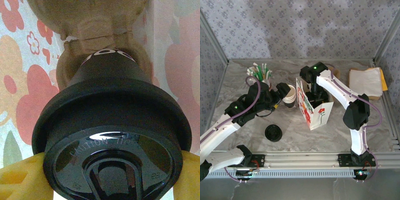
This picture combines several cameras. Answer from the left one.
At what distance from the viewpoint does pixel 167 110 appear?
2.92 inches

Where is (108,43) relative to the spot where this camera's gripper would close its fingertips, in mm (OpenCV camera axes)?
(2, -92, 68)

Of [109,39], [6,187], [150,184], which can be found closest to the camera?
[6,187]

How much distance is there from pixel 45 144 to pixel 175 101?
2.76 inches

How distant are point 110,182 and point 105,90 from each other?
0.152 feet

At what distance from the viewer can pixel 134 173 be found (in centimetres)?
7.5

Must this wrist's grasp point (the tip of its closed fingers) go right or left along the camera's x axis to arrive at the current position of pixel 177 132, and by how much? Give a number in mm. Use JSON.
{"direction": "right", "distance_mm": 33}

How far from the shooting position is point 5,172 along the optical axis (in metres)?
0.074

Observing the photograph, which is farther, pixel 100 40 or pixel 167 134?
pixel 100 40

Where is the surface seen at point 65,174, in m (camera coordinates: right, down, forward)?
(-0.017, 0.036, 0.079)

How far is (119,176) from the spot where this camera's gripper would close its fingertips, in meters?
0.017

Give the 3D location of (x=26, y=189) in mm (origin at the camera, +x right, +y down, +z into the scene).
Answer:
(-29, 36, 67)

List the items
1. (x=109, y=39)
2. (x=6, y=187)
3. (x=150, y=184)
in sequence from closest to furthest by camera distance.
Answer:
(x=6, y=187)
(x=150, y=184)
(x=109, y=39)

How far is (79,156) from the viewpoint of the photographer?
0.073 m

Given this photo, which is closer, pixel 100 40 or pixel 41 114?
pixel 41 114

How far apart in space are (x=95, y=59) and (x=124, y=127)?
2.87 inches

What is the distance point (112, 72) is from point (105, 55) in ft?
0.118

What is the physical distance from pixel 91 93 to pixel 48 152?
0.103 ft

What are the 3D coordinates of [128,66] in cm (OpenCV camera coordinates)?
(1.9, -2.2, 10.6)

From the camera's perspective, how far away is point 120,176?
0.251 ft

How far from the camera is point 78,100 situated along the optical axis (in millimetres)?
72

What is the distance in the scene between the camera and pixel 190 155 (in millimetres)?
82

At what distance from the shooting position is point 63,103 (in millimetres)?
73

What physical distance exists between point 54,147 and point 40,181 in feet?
0.078

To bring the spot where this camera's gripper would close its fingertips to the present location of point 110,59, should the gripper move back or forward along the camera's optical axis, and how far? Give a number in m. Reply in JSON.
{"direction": "forward", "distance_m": 0.022}

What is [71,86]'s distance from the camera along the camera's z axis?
0.248 feet

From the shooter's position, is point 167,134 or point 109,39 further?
point 109,39
